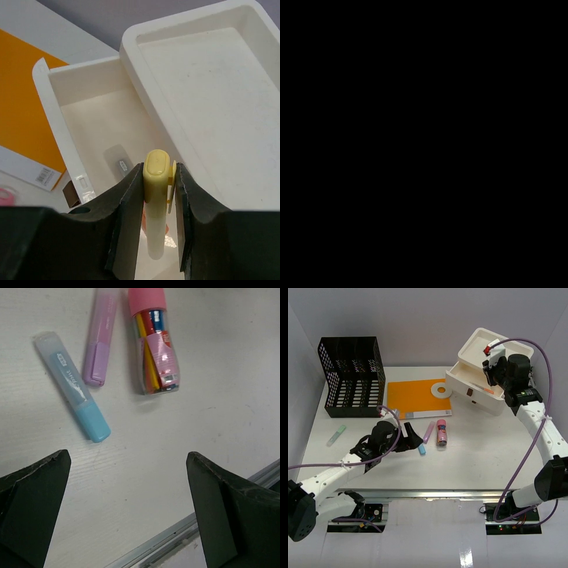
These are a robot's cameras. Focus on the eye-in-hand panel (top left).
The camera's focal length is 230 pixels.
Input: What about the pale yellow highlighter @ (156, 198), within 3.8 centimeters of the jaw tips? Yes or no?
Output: yes
